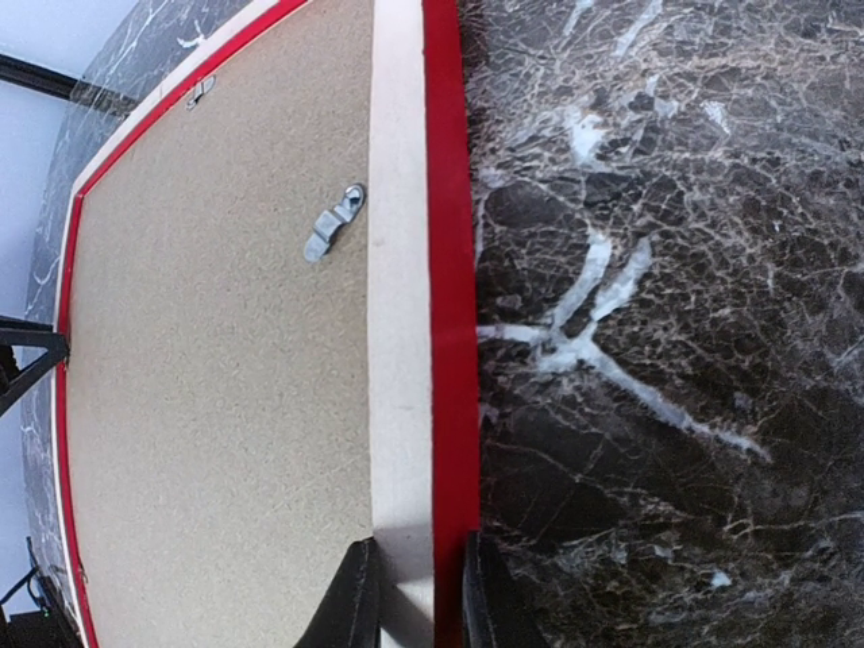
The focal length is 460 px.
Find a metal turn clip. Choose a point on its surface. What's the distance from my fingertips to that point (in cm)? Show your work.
Where the fingertips would meet: at (421, 559), depth: about 9.4 cm
Metal turn clip: at (334, 223), depth: about 11.9 cm
Forward = object depth - fingertip depth = 11.9 - 9.4 = 2.5 cm
Right of the fingertips: about -2.3 cm
Down from the fingertips: about -7.9 cm
Total distance = sqrt(forward^2 + right^2 + down^2) = sqrt(2.5^2 + (-2.3)^2 + (-7.9)^2) = 8.6 cm
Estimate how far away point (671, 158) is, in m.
0.083
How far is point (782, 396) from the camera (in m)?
0.068
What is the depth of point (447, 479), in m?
0.089
